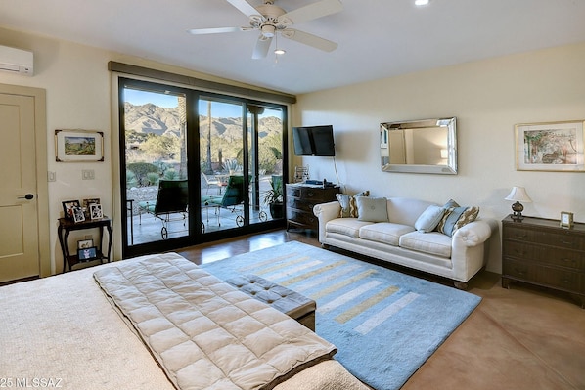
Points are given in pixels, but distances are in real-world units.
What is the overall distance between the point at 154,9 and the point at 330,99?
3615 mm

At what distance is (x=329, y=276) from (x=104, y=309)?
101 inches

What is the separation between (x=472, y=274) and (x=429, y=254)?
0.48 m

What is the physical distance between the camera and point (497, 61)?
3849 mm

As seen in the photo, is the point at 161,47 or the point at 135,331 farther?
the point at 161,47

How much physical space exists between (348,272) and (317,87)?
11.2ft

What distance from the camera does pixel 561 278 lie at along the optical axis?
3144mm

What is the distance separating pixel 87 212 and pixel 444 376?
3.96 metres

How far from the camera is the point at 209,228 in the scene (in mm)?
5338

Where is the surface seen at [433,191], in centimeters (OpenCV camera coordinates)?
(201, -6, 455)

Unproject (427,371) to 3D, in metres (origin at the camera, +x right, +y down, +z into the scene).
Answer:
(0.89, 1.17, 2.12)

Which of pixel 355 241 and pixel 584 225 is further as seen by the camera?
pixel 355 241

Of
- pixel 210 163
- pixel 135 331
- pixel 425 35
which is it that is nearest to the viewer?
pixel 135 331

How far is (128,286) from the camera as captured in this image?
75.2 inches

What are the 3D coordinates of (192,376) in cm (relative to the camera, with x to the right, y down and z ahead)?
(-35, 63, 110)

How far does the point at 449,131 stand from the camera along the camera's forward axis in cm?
430

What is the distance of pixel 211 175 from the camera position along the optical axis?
207 inches

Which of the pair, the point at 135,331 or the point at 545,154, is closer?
the point at 135,331

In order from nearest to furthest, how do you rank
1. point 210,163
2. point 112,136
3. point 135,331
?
1. point 135,331
2. point 112,136
3. point 210,163

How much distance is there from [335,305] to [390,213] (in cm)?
217

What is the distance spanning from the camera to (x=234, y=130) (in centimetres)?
555

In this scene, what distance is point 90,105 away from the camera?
12.6ft

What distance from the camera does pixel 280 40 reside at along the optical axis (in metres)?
3.45
